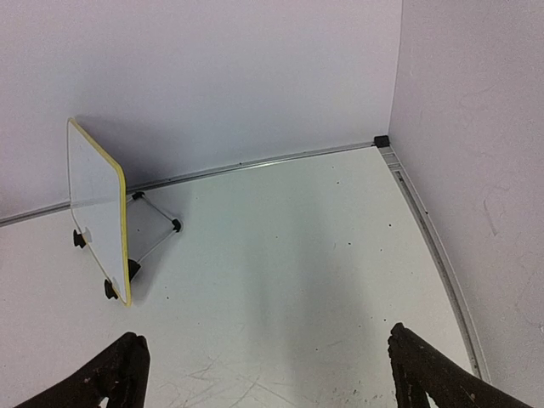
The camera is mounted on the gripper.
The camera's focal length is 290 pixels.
Q: how far ahead of the gripper tips is the whiteboard at (95, 174) along its axis
I need it in millimetres. Answer in JSON.
A: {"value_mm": 266}
